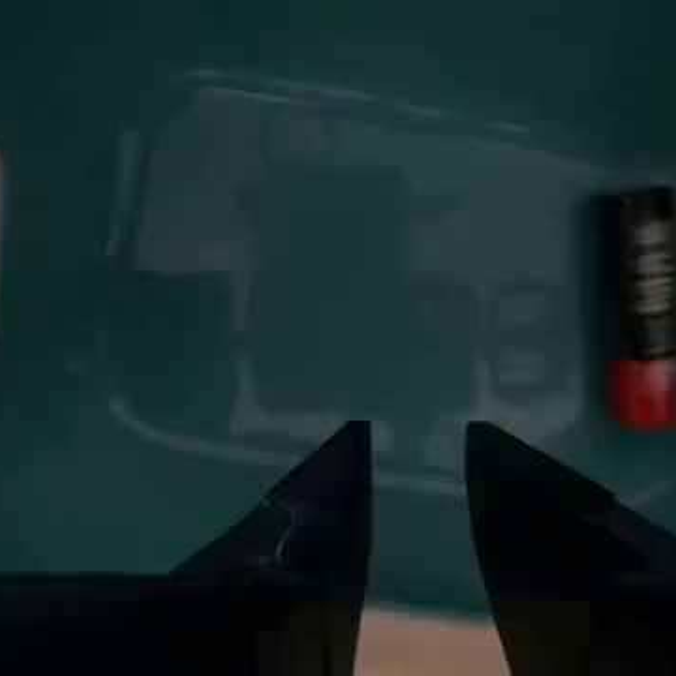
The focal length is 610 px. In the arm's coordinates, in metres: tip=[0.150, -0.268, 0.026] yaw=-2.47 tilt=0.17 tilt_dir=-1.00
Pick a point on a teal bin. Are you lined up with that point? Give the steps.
Teal bin: at (30, 468)
Going straight down, the gripper lands at: (397, 392)
Gap right in the picture ≈ -0.086 m
Gap up in the picture ≈ -0.017 m
Picture right, in the arm's axes = (cos(yaw), sin(yaw)) = (cos(-2.47), sin(-2.47)) = (-0.783, -0.622)
Picture up, in the arm's axes = (-sin(yaw), cos(yaw)) = (0.622, -0.783)
Move = gap right · picture right + gap up · picture up = -0.086 · (-0.783, -0.622) + (-0.017) · (0.622, -0.783) = (0.057, 0.067) m
Goal = tip + move = (0.150, -0.268) + (0.057, 0.067) = (0.207, -0.201) m
Length of the move = √(0.057² + 0.067²) = 0.088 m
Lined up (within 0.02 m)? 0.088 ≥ 0.02, so no
